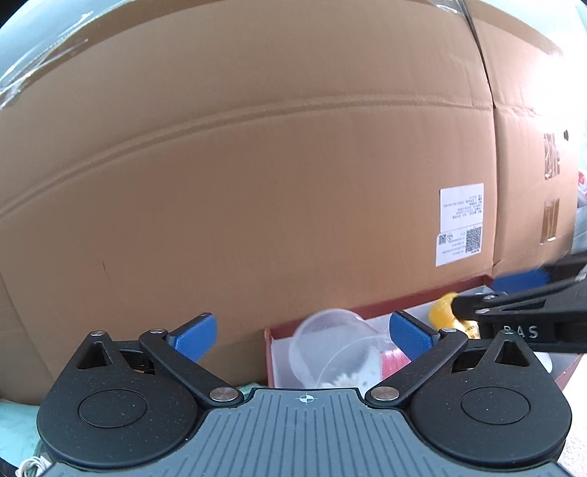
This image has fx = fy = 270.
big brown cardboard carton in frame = True
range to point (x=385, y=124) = 23.3 cm
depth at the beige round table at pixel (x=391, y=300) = No beige round table in this image
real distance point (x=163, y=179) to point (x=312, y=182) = 13.3 cm
